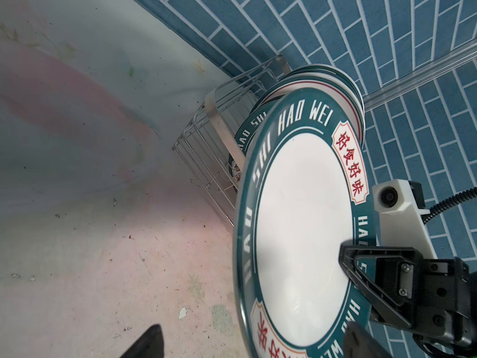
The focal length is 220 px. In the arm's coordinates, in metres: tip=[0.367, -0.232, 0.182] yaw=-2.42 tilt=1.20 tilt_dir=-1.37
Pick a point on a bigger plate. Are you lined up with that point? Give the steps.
Bigger plate: at (303, 198)
Where the gripper would land if lowered vertically: (250, 333)
Offset right in the picture ≈ 0.048 m
Offset up in the picture ≈ 0.077 m
Picture right, in the arm's axes = (cos(yaw), sin(yaw)) = (cos(-2.42), sin(-2.42)) = (-0.751, -0.661)
Picture up, in the arm's axes = (-sin(yaw), cos(yaw)) = (0.661, -0.751)
Move = offset right * picture right + offset up * picture up = 0.048 * (-0.751, -0.661) + 0.077 * (0.661, -0.751) = (0.015, -0.090) m
Goal = tip + move = (0.367, -0.232) + (0.015, -0.090) = (0.382, -0.322) m
Length of the move = sqrt(0.015^2 + (-0.090)^2) = 0.091 m
Lined up (within 0.02 m)? 0.091 >= 0.02, so no
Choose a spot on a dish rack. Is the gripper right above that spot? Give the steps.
Dish rack: at (222, 124)
Where the gripper would land if lowered vertically: (250, 333)
Offset right in the picture ≈ 0.027 m (measured parallel to the ground, though from here the point appears left of the landing spot)
Offset up in the picture ≈ 0.169 m
Picture right, in the arm's axes = (cos(yaw), sin(yaw)) = (cos(-2.42), sin(-2.42)) = (-0.751, -0.661)
Picture up, in the arm's axes = (-sin(yaw), cos(yaw)) = (0.661, -0.751)
Move = offset right * picture right + offset up * picture up = 0.027 * (-0.751, -0.661) + 0.169 * (0.661, -0.751) = (0.091, -0.145) m
Goal = tip + move = (0.367, -0.232) + (0.091, -0.145) = (0.458, -0.377) m
Length of the move = sqrt(0.091^2 + (-0.145)^2) = 0.171 m
Lined up (within 0.02 m)? 0.171 >= 0.02, so no
